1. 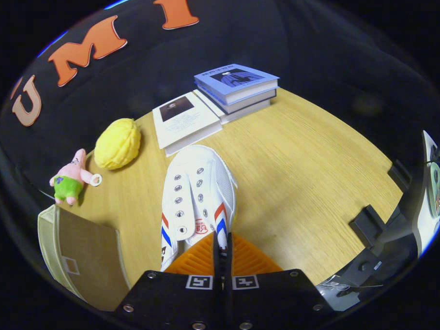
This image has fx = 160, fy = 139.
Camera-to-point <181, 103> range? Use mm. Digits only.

490

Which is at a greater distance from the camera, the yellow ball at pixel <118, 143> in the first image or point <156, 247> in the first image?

yellow ball at pixel <118, 143> in the first image

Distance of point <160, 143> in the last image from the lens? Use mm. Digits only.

373

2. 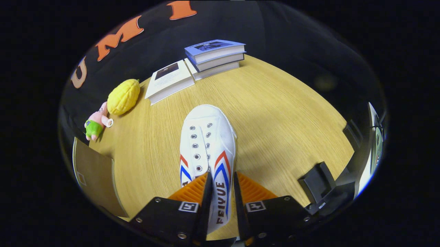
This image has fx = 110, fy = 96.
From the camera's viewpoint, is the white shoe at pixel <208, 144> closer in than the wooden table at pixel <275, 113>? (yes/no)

Yes

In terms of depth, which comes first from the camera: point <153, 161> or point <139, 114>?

point <153, 161>

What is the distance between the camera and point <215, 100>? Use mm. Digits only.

258

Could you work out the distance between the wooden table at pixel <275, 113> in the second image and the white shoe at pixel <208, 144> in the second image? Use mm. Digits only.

151

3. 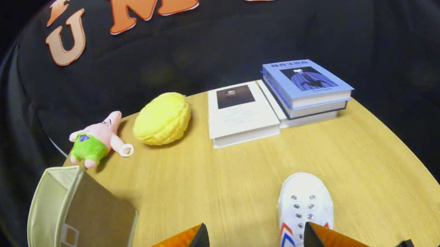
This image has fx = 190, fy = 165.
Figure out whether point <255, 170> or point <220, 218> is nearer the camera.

point <220, 218>

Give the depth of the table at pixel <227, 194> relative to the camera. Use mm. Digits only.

318

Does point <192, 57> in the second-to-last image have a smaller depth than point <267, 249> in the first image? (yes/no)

No

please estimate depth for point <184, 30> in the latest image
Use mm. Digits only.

631

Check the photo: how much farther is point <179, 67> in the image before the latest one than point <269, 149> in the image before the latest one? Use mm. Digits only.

190

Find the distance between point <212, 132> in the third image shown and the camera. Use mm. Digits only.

433

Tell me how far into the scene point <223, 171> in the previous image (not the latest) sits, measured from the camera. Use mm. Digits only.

125

